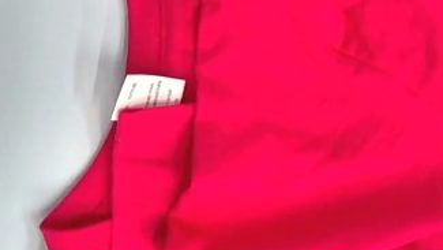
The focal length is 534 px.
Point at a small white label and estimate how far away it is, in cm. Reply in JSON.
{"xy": [147, 95], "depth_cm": 26.0}
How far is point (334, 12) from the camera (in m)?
0.27
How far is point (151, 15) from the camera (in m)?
0.26
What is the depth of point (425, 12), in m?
0.28
